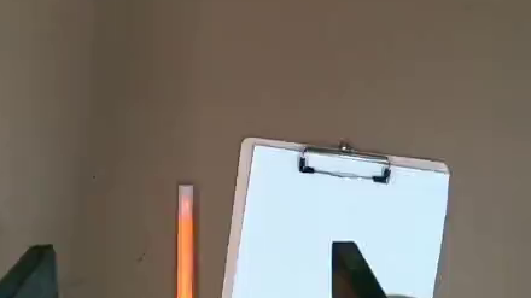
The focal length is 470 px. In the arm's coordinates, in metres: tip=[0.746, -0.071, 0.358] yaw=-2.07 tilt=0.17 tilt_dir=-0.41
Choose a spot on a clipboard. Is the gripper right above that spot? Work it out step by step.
Clipboard: at (296, 188)
Where the gripper would land: (222, 149)
Error right in the picture ≈ 0.078 m
Error up in the picture ≈ -0.042 m
Picture right, in the arm's axes = (cos(yaw), sin(yaw)) = (cos(-2.07), sin(-2.07)) = (-0.479, -0.878)
Picture up, in the arm's axes = (-sin(yaw), cos(yaw)) = (0.878, -0.479)
Move = error right × picture right + error up × picture up = 0.078 × (-0.479, -0.878) + (-0.042) × (0.878, -0.479) = (-0.074, -0.048) m
Goal = tip + move = (0.746, -0.071) + (-0.074, -0.048) = (0.672, -0.119) m
Distance to move = √((-0.074)² + (-0.048)²) = 0.088 m
Lined up (within 0.02 m)? 0.088 ≥ 0.02, so no
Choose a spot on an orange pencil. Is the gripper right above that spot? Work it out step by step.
Orange pencil: at (186, 249)
Where the gripper would land: (222, 149)
Error right in the picture ≈ -0.040 m
Error up in the picture ≈ -0.105 m
Picture right, in the arm's axes = (cos(yaw), sin(yaw)) = (cos(-2.07), sin(-2.07)) = (-0.479, -0.878)
Picture up, in the arm's axes = (-sin(yaw), cos(yaw)) = (0.878, -0.479)
Move = error right × picture right + error up × picture up = -0.040 × (-0.479, -0.878) + (-0.105) × (0.878, -0.479) = (-0.073, 0.085) m
Goal = tip + move = (0.746, -0.071) + (-0.073, 0.085) = (0.673, 0.014) m
Distance to move = √((-0.073)² + 0.085²) = 0.112 m
Lined up (within 0.02 m)? 0.112 ≥ 0.02, so no
